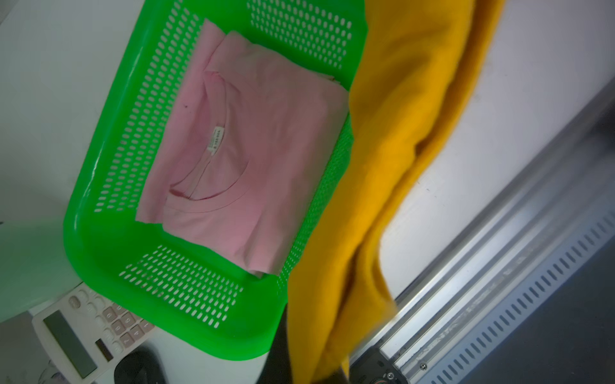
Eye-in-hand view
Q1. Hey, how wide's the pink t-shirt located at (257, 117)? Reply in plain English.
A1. The pink t-shirt located at (257, 117): about 20.7cm.

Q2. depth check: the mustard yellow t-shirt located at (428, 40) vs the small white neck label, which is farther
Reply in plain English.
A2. The small white neck label is the farther one.

